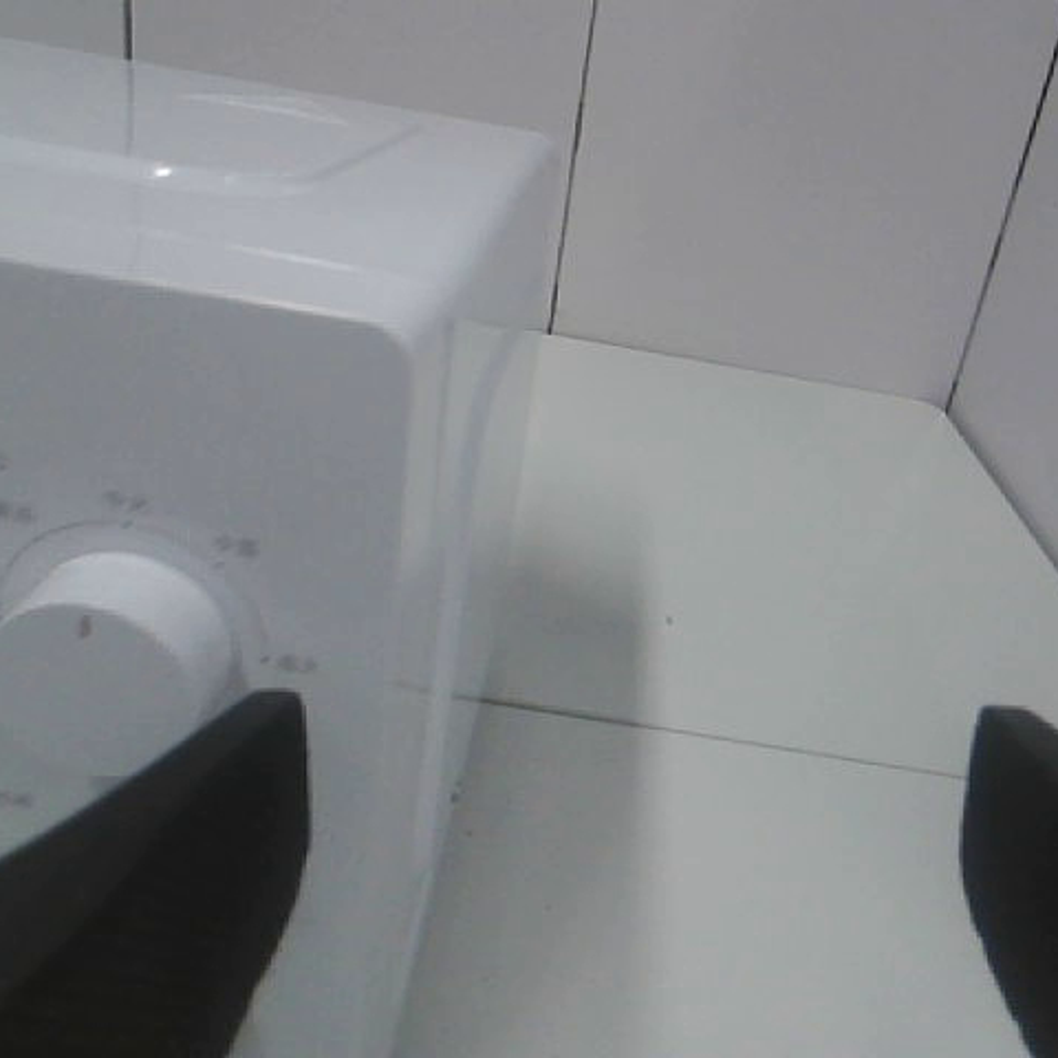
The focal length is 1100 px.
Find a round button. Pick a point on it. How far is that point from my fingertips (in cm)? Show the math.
Where the fingertips would meet: pixel (650, 775), depth ≈ 12.0 cm
Round button: pixel (111, 660), depth ≈ 18.9 cm
Forward = object depth - fingertip depth = 18.9 - 12.0 = 6.9 cm
Right of the fingertips ≈ -9.2 cm
Down from the fingertips ≈ -0.2 cm
Straight-line distance = sqrt(forward^2 + right^2 + down^2) = sqrt(6.9^2 + (-9.2)^2 + (-0.2)^2) = 11.5 cm
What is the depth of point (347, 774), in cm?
21.8
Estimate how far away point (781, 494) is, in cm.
78.9
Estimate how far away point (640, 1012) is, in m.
0.370
